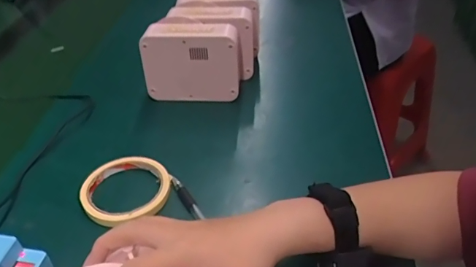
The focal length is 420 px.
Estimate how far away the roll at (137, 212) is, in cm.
45.1
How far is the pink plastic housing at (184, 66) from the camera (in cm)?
57.8
